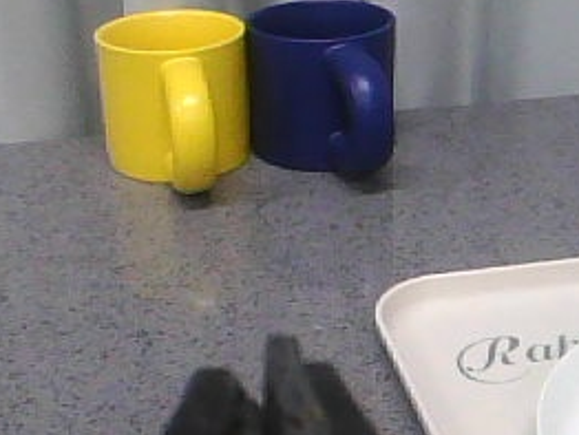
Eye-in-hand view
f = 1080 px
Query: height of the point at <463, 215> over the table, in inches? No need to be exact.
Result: 0 inches.
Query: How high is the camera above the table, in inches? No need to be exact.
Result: 10 inches.
